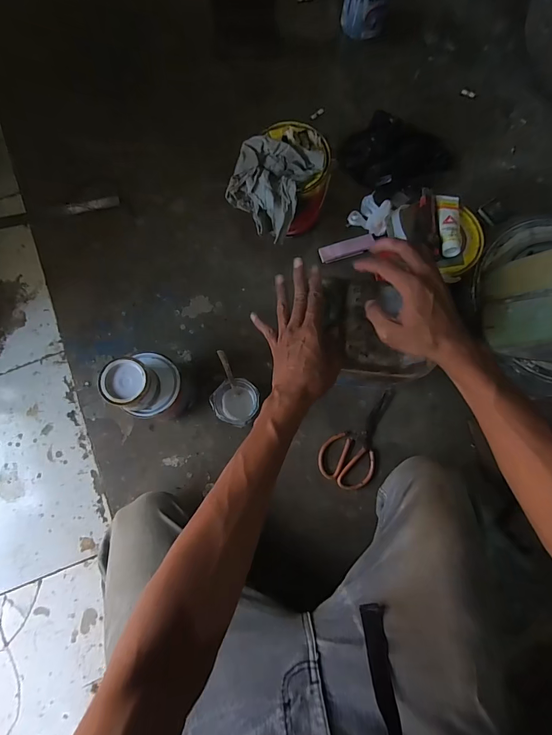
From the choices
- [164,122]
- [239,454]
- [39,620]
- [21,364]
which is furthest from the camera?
[164,122]

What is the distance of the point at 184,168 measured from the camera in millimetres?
782

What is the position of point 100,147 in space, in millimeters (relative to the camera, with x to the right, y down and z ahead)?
(-392, -491, 786)

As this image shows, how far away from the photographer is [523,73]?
0.83 m

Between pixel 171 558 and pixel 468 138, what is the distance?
39.15 inches

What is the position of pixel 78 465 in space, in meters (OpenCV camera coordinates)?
(-0.374, 0.186, 0.666)

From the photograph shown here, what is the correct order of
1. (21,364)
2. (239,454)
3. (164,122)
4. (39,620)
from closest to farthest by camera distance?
(239,454)
(39,620)
(21,364)
(164,122)

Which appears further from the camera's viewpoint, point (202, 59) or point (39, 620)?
point (202, 59)

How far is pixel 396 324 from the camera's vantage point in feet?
1.33

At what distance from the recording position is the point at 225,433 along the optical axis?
2.242ft

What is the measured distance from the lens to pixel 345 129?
79.2 cm

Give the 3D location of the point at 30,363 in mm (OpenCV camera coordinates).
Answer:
(-490, -9, 704)

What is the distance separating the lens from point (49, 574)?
2.064ft

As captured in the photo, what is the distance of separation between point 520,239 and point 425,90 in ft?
1.47

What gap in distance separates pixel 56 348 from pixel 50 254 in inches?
8.16

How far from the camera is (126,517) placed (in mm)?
540

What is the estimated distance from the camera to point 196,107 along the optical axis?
2.640 ft

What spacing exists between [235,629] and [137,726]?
0.856 ft

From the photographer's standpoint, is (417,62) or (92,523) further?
(417,62)

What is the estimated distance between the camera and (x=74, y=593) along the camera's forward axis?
0.62 m

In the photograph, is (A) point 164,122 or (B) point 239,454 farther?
(A) point 164,122

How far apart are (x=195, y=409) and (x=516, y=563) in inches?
25.75

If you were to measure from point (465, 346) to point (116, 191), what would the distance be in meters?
0.77
